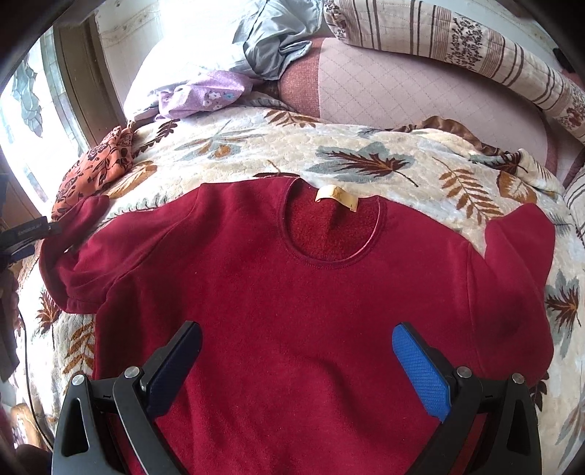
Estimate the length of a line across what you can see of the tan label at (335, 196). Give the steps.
Physical size ≈ 4.6 cm
Endpoints: (317, 191), (358, 202)
Apparent size = √((358 − 317)² + (202 − 191)²) = 42 px
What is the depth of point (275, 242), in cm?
21.1
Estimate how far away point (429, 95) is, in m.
0.307
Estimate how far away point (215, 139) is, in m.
0.363
